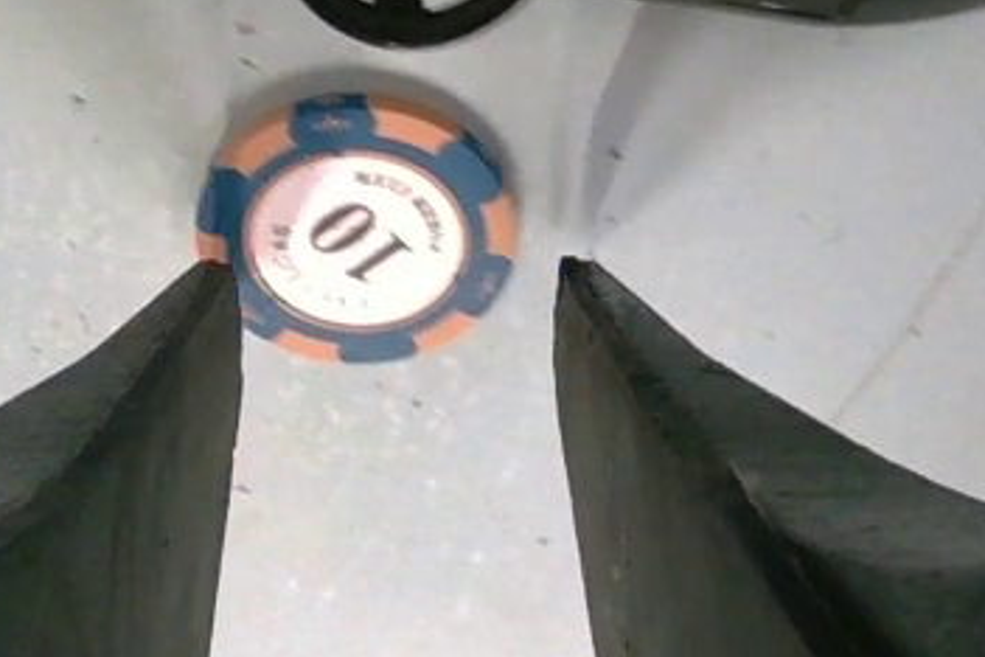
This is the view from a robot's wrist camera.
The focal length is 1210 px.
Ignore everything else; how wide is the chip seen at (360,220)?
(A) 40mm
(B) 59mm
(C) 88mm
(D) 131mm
A
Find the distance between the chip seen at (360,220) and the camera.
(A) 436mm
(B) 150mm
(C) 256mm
B
